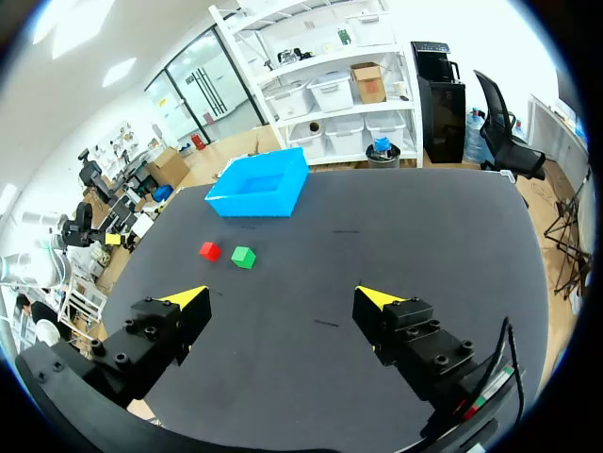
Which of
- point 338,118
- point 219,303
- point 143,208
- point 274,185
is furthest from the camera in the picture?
point 143,208

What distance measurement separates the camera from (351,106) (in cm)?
113.5

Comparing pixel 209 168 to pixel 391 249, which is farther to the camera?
pixel 209 168

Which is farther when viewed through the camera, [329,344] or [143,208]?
[143,208]

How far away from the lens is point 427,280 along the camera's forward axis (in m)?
0.222

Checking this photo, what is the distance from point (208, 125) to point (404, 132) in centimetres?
378.1

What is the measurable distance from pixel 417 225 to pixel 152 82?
533.5cm

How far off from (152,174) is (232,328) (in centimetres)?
390.1

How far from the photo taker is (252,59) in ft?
4.085

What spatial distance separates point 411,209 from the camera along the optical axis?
0.311m

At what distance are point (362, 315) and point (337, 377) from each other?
0.175 meters

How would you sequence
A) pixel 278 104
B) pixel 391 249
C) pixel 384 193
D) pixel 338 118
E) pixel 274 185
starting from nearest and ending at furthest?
pixel 391 249 → pixel 384 193 → pixel 274 185 → pixel 278 104 → pixel 338 118

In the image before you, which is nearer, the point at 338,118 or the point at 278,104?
the point at 278,104

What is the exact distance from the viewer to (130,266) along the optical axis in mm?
555

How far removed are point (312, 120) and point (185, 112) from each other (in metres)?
3.654

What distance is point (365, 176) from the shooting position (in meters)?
0.416

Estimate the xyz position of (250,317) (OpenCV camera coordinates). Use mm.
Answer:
(-66, 157, 292)

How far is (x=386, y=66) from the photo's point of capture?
111.4 cm

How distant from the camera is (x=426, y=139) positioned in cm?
128.1

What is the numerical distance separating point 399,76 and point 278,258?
1.723m

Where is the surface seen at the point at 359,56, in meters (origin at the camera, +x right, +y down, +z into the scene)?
(0.554, -1.326, 1.125)

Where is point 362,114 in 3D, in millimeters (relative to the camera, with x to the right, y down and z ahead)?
(570, -844, 1356)

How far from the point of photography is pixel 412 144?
49.97 inches
